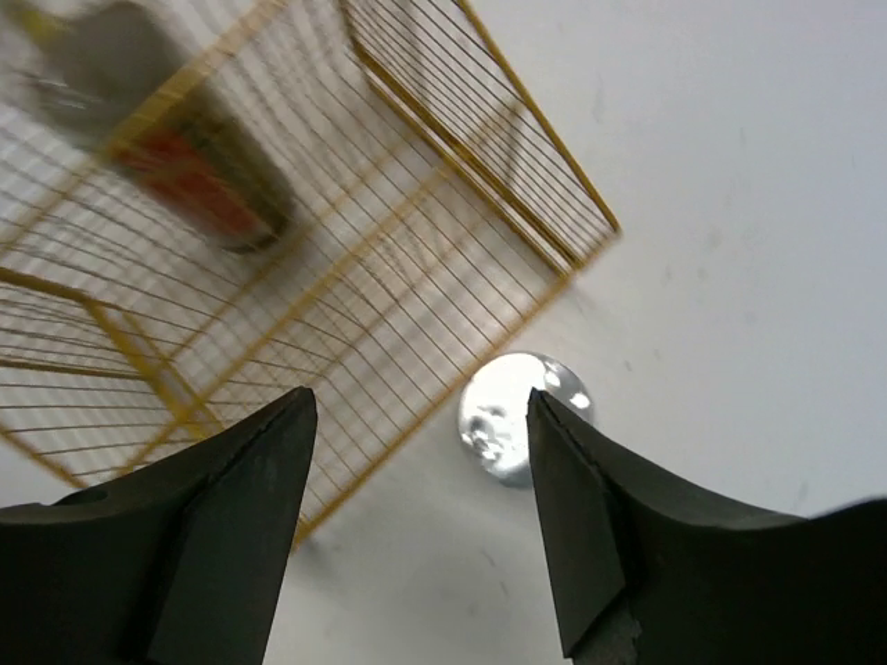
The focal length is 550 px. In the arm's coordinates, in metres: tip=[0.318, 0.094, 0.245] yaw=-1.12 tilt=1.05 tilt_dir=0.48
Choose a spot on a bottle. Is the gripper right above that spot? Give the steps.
Bottle: at (198, 162)
Where the gripper would land: (450, 417)
Error right in the image ~ -0.106 m
Error up in the image ~ 0.107 m
Image right, in the arm's axes = (cos(yaw), sin(yaw)) = (cos(-1.12), sin(-1.12)) = (0.436, -0.900)
Image up, in the arm's axes = (-sin(yaw), cos(yaw)) = (0.900, 0.436)
Move = error right * image right + error up * image up = -0.106 * (0.436, -0.900) + 0.107 * (0.900, 0.436) = (0.050, 0.142) m
Goal = tip + move = (0.318, 0.094) + (0.050, 0.142) = (0.368, 0.236) m
Distance to move = sqrt(0.050**2 + 0.142**2) = 0.151 m
Lined up (within 0.02 m)? 0.151 >= 0.02, so no
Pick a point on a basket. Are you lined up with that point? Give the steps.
Basket: at (448, 214)
Where the gripper would land: (450, 417)
Error right in the image ~ -0.003 m
Error up in the image ~ 0.145 m
Image right, in the arm's axes = (cos(yaw), sin(yaw)) = (cos(-1.12), sin(-1.12)) = (0.436, -0.900)
Image up, in the arm's axes = (-sin(yaw), cos(yaw)) = (0.900, 0.436)
Move = error right * image right + error up * image up = -0.003 * (0.436, -0.900) + 0.145 * (0.900, 0.436) = (0.129, 0.066) m
Goal = tip + move = (0.318, 0.094) + (0.129, 0.066) = (0.447, 0.160) m
Distance to move = sqrt(0.129**2 + 0.066**2) = 0.145 m
Lined up (within 0.02 m)? 0.145 >= 0.02, so no
